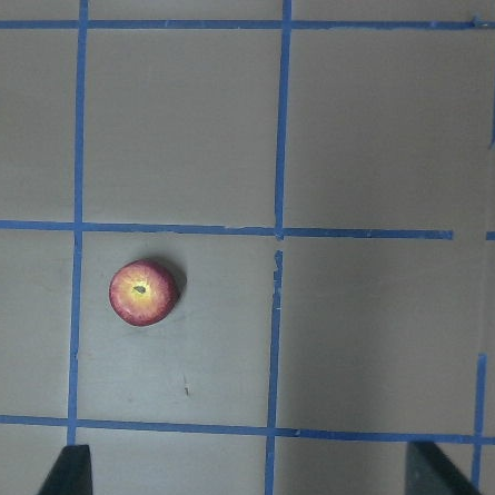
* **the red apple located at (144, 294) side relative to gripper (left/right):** left
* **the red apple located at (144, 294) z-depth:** 55.2 cm
